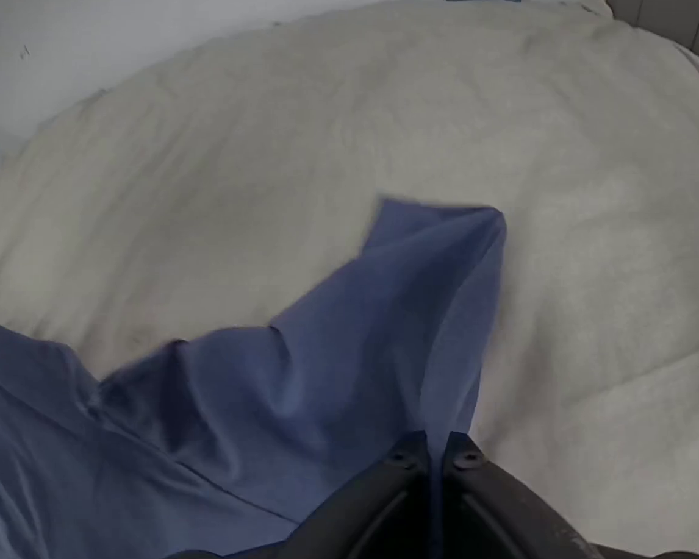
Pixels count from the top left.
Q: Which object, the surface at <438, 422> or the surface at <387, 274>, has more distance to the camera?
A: surface at <387, 274>
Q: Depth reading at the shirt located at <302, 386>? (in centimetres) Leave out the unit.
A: 13.6
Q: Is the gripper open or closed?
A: Closed, pinching the blue cloth.
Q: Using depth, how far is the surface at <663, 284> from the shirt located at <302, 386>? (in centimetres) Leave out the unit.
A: 17.7
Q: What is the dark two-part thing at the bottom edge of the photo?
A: It is the robot's gripper, with its two fingers meeting at the tips.
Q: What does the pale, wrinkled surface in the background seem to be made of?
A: It seems to be made of woven fabric, like a cloth sheet or cover.
